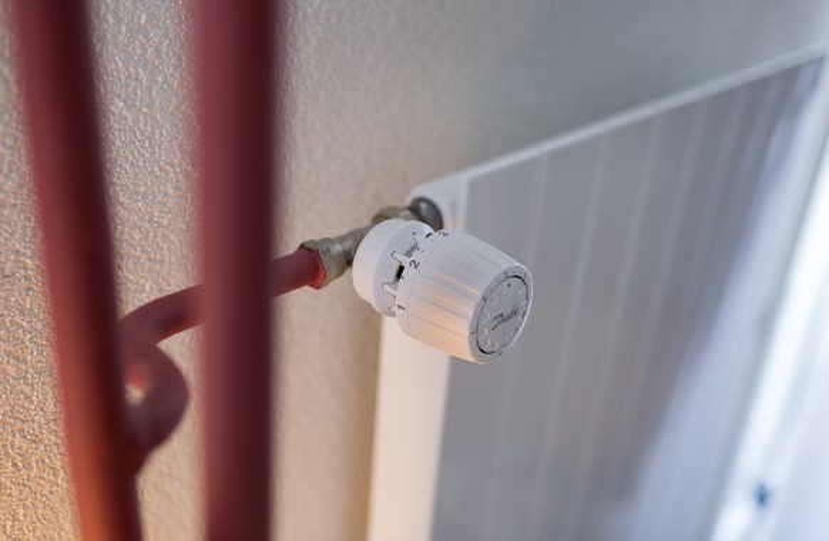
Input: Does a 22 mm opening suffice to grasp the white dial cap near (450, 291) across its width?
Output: nope
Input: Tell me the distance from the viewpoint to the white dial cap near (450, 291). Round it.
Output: roughly 52 cm
